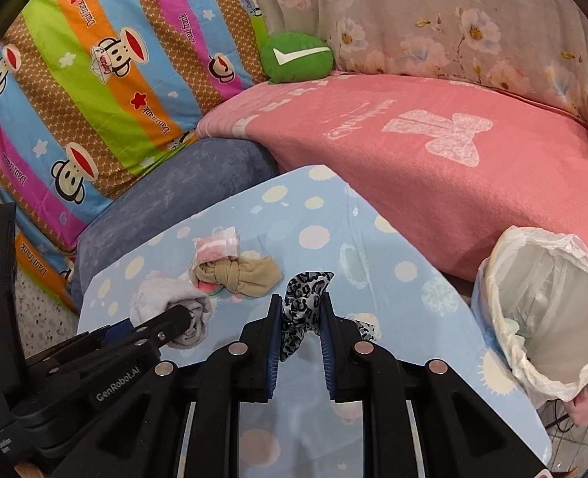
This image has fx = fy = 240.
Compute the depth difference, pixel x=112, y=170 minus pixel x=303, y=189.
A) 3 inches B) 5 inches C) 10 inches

C

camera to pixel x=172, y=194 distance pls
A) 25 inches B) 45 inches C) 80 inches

A

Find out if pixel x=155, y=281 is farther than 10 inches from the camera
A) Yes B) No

B

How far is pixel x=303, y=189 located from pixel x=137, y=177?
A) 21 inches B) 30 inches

B

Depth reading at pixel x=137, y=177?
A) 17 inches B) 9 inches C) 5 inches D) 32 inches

D

